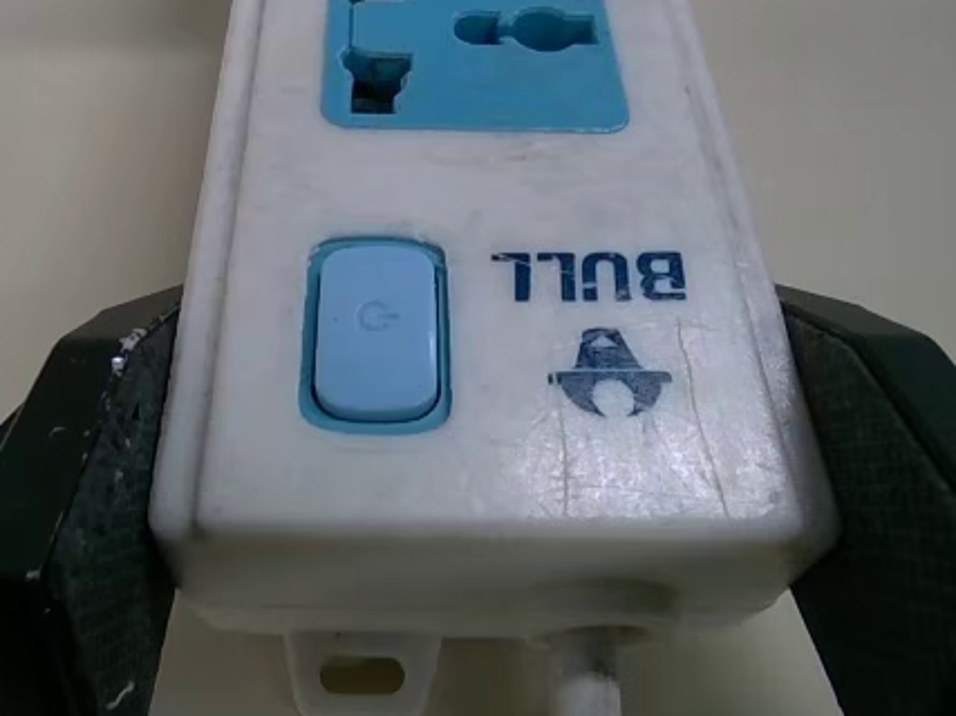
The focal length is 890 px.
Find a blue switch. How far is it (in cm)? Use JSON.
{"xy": [377, 332], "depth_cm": 7.6}
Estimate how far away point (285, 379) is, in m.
0.074
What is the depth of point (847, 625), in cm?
7.2
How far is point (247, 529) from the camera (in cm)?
6.8
